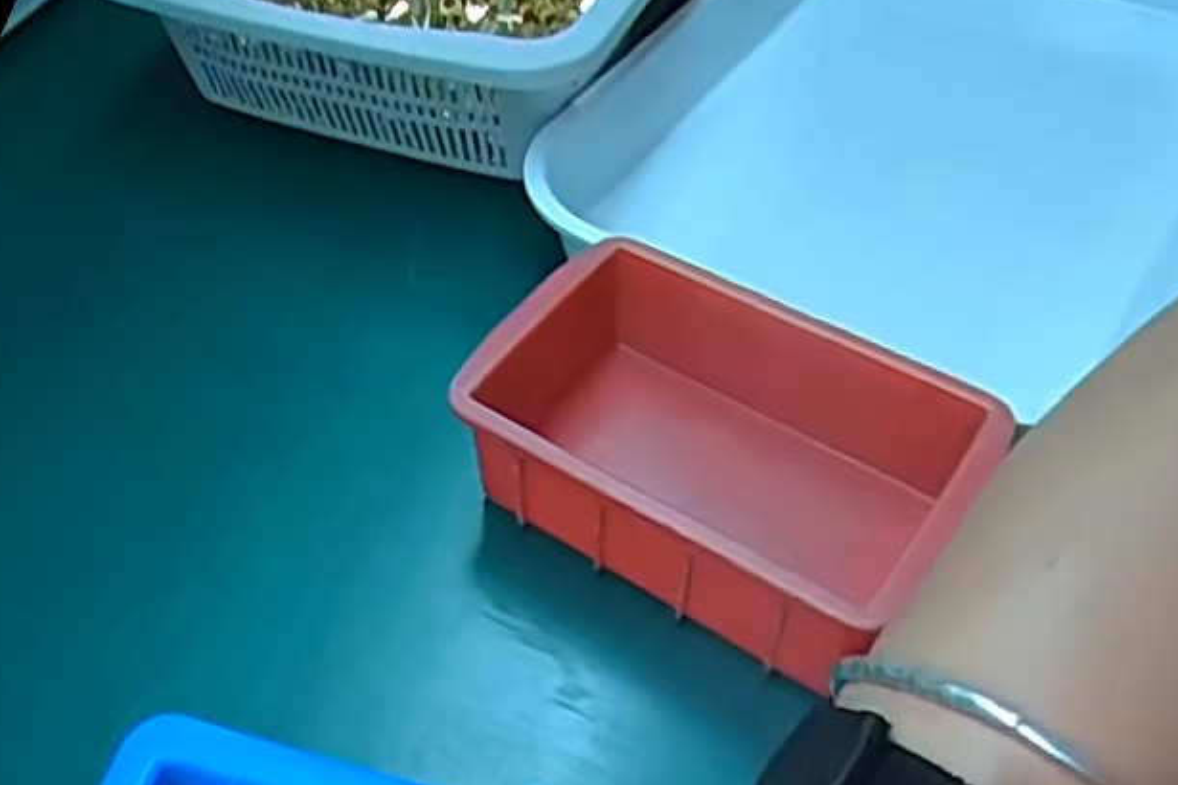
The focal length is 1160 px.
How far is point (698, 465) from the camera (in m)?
0.341
